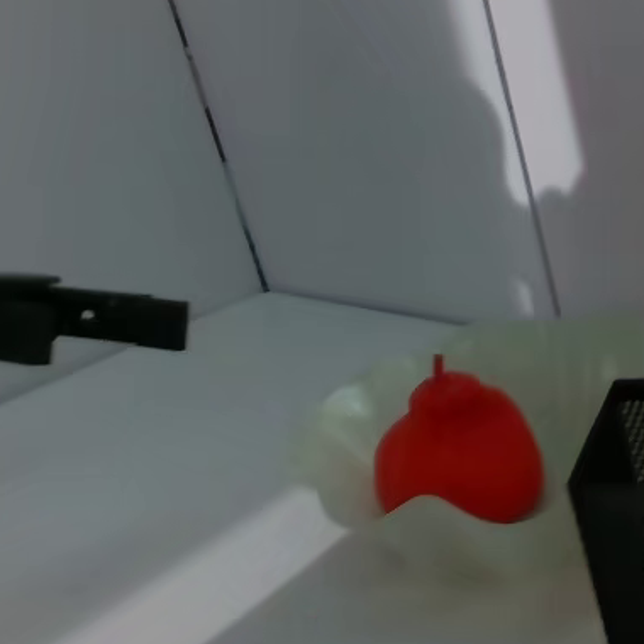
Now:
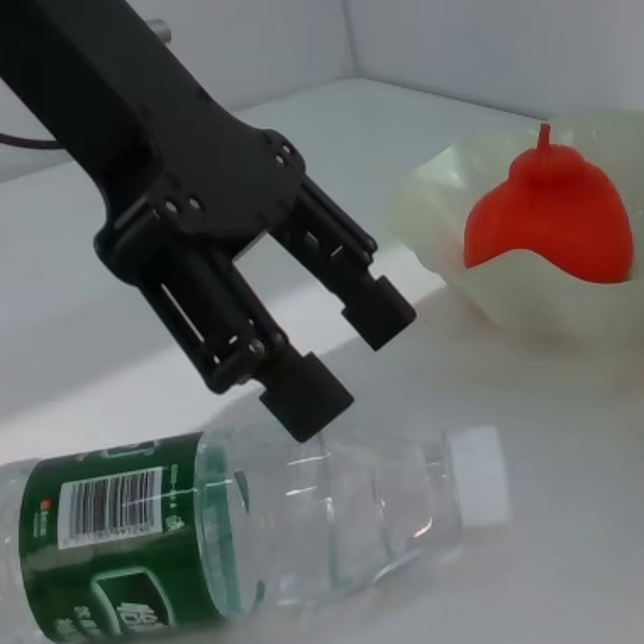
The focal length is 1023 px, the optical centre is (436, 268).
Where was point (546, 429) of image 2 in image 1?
out of view
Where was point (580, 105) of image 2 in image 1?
[480, 308]
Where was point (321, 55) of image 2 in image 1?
[227, 275]
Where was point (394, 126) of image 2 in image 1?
[303, 343]
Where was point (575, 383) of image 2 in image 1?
[496, 623]
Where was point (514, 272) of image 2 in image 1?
[421, 520]
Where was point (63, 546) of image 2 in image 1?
out of view
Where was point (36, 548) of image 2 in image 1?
out of view
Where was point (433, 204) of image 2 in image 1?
[340, 439]
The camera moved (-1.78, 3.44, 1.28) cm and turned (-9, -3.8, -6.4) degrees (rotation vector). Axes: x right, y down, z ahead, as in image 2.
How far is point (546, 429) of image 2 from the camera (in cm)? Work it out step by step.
In image 1: out of view, so can't triangulate
Estimated depth: about 41.4 cm
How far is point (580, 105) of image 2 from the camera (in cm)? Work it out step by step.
In image 1: (480, 308)
Lens distortion: small
Corrected for the turn = (480, 308) rotated by (9, 3.8, 6.4) degrees = (553, 155)
Parallax in y = 155 - 105 = 50 px
Pixels from centre = 155 - 268 = -113 px
Depth = (focal length * move down - pixels from centre * move ahead) / parallax = (1023 * 3.44 - (-113) * 1.28) / 50 = (3519.12 - (-144.64)) / 50 = 3663.76 / 50 = 73.3 cm
